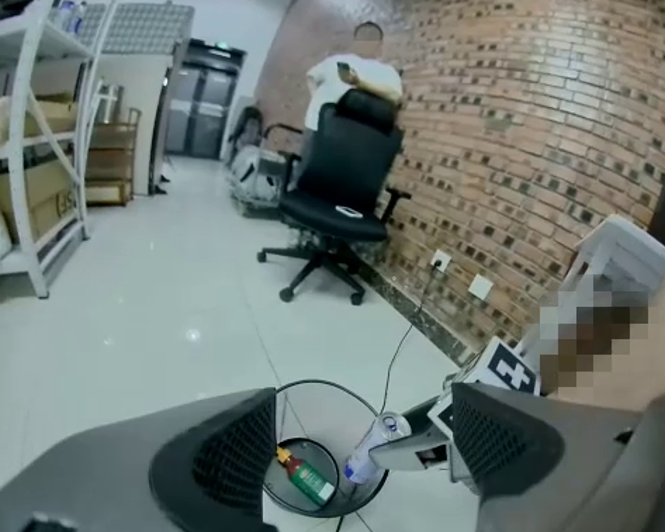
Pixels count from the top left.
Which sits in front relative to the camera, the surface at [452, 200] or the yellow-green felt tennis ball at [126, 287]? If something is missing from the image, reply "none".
none

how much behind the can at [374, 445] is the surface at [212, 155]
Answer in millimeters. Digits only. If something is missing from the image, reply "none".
4875

